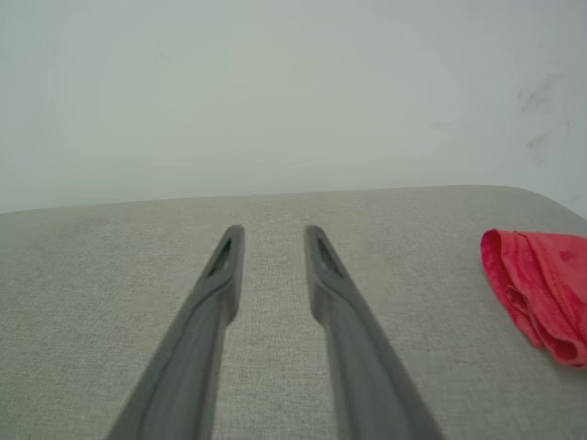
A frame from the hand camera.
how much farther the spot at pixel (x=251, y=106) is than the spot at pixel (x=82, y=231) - 0.18 m.
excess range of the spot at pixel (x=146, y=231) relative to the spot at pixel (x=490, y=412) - 0.21 m.
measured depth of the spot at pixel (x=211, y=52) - 0.57 m.
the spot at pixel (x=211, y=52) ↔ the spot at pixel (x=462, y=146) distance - 0.53 m.
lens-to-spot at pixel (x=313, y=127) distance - 0.63 m.
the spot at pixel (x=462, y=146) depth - 0.63 m.
